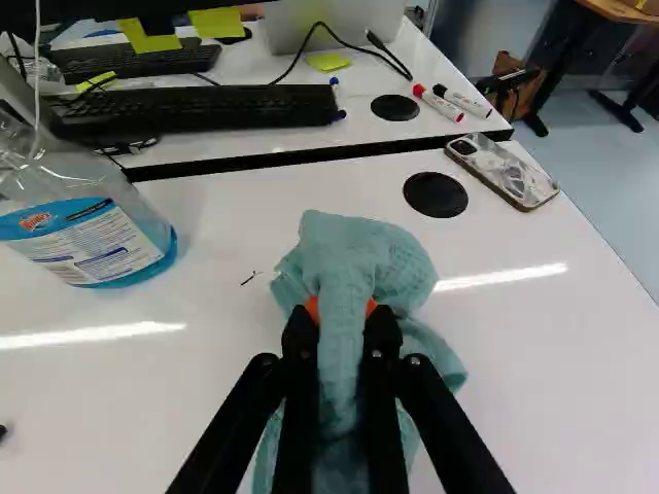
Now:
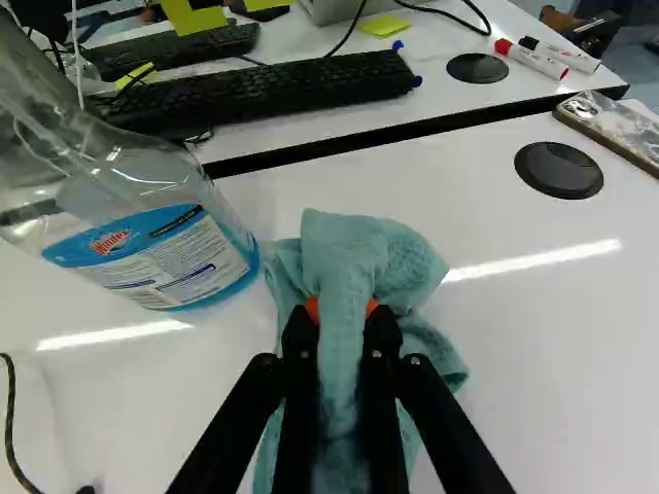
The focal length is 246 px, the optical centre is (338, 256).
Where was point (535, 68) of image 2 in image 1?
[440, 111]
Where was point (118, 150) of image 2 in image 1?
[43, 152]
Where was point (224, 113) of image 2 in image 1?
[170, 124]
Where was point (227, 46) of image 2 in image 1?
[185, 64]
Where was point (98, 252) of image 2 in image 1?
[25, 229]
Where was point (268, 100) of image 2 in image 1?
[210, 117]
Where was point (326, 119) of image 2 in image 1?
[261, 138]
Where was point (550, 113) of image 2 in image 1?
[442, 149]
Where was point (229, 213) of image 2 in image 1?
[143, 208]
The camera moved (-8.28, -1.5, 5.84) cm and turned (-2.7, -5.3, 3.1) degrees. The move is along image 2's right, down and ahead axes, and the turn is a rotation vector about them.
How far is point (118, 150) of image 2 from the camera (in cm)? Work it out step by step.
Match in image 1: (43, 152)
Lens distortion: too large to triangulate
Estimated depth ≈ 12.6 cm
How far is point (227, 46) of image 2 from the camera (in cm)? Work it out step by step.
Match in image 1: (185, 64)
Lens distortion: small
Without the rotation = (185, 64) rotated by (2.7, 5.3, -3.1) degrees = (200, 64)
Parallax in x = 200 - 227 = -27 px
Pixels from centre = 200 - 338 = -138 px
Depth = (focal length · move right - pixels from centre · move ahead) / parallax = (246 · (-8.28) - (-138) · 5.84) / (-27) = (-2036.88 - (-805.92)) / (-27) = -1230.96 / (-27) = 45.6 cm
